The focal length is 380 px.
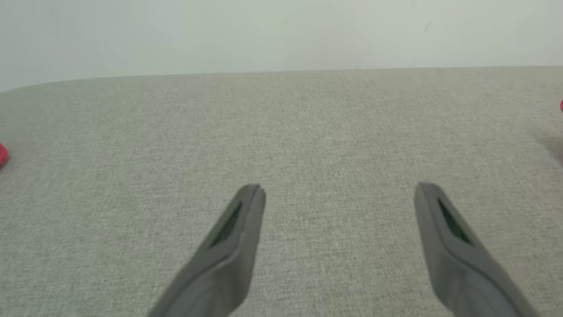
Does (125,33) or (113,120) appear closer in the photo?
(113,120)

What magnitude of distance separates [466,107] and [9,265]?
0.352 m

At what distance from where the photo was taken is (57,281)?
212 mm

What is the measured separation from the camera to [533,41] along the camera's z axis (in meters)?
0.643

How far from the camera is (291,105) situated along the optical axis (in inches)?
13.74

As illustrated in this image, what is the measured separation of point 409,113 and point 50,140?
30.1 cm

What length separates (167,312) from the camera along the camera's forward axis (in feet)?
0.237

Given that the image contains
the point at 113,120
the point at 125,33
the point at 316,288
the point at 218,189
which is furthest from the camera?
the point at 125,33

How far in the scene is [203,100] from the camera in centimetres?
37.1

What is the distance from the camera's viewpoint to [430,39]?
0.635 meters

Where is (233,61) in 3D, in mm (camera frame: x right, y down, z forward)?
(-80, -164, 648)

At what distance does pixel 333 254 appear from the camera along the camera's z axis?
0.685ft

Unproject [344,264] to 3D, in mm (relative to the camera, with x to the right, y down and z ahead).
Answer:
(34, 57, 204)

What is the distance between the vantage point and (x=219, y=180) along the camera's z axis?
0.263 meters

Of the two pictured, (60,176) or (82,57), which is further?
(82,57)

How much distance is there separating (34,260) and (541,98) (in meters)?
0.426

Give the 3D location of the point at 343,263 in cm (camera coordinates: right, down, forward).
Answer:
(3.3, 5.6, 20.4)

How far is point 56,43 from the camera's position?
24.76 inches

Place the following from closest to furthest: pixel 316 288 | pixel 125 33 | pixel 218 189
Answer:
pixel 316 288, pixel 218 189, pixel 125 33

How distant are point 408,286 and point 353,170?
3.61 inches

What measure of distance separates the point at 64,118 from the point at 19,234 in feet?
0.490

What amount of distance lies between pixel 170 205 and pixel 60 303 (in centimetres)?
7.4

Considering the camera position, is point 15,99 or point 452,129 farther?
point 15,99
